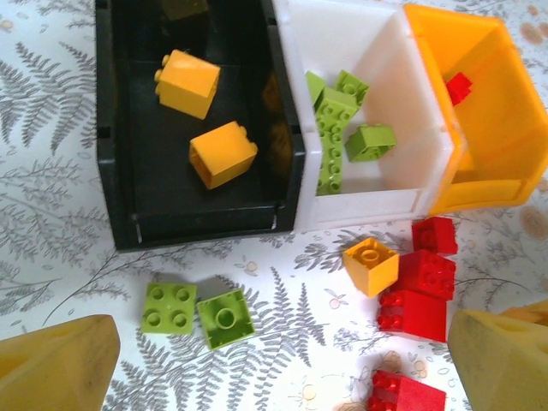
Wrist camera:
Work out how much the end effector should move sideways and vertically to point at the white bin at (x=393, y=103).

right 10.1 cm, up 2.5 cm

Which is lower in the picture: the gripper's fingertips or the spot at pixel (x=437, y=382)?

the spot at pixel (x=437, y=382)

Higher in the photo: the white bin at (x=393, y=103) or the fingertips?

the white bin at (x=393, y=103)

